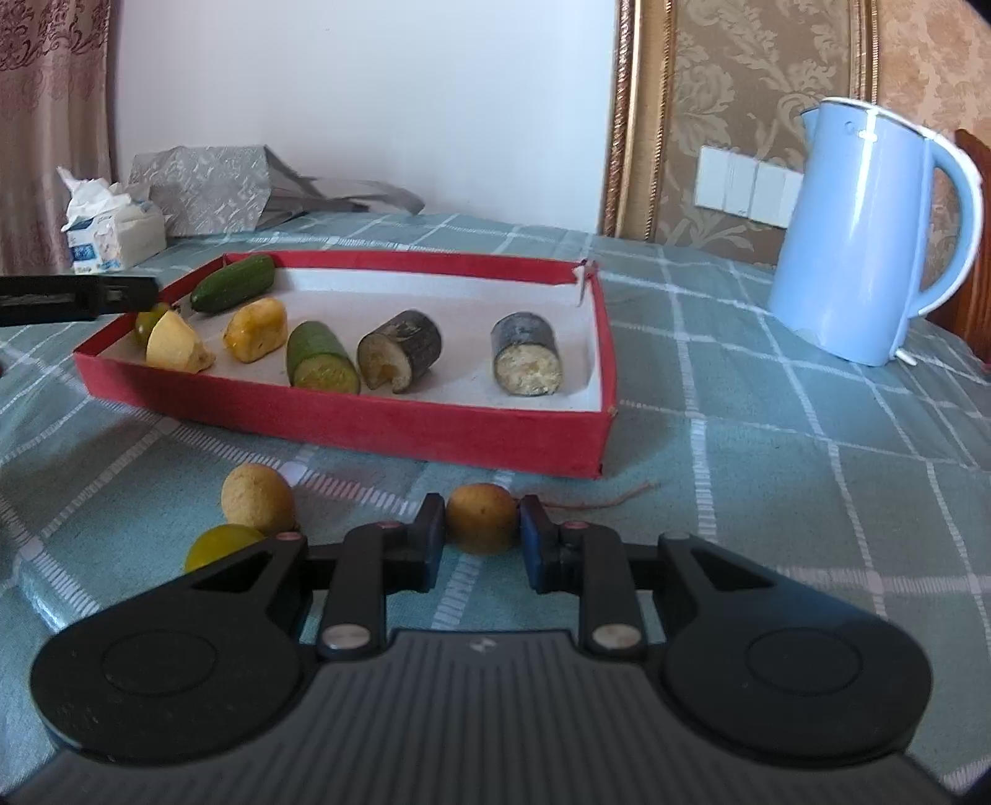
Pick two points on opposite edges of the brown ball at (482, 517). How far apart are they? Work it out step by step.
Real span ≈ 2.2 cm
Edges: (482, 483), (482, 555)
Span in the image = 555 − 483 = 72 px
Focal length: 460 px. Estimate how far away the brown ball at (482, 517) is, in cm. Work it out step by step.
Depth = focal length × real span / span in the image = 460 × 2.2 / 72 = 14.1 cm
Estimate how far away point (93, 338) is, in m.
0.222
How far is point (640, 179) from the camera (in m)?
0.571
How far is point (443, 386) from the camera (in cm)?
24.7
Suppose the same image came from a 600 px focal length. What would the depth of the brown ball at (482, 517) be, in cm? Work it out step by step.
Depth = focal length × real span / span in the image = 600 × 2.2 / 72 = 18.3 cm
